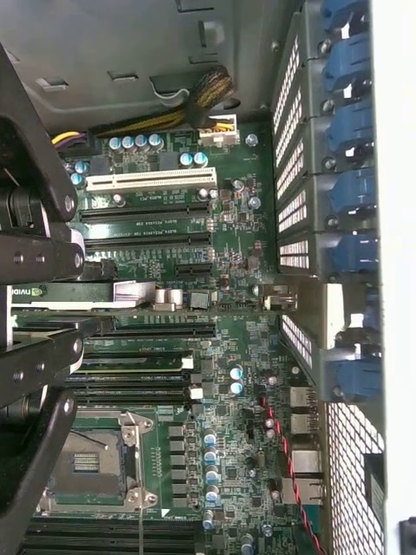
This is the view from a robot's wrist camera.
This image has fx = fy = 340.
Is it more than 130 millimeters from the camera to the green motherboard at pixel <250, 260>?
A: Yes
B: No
A: Yes
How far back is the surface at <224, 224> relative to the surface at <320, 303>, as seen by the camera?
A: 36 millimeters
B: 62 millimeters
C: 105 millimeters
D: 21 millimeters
C: 105 millimeters
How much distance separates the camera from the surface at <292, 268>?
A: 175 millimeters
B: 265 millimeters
A: 175 millimeters
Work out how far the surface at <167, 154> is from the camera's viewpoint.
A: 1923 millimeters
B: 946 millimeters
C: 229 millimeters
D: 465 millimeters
C: 229 millimeters
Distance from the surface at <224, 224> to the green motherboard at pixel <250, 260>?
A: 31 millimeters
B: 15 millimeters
A: 31 millimeters
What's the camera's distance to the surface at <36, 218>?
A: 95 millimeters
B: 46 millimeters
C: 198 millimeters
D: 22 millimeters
A: 95 millimeters
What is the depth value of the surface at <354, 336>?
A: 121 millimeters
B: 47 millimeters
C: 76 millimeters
A: 121 millimeters
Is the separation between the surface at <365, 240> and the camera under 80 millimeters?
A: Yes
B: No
B: No
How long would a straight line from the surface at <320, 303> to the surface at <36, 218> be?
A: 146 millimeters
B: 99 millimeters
B: 99 millimeters
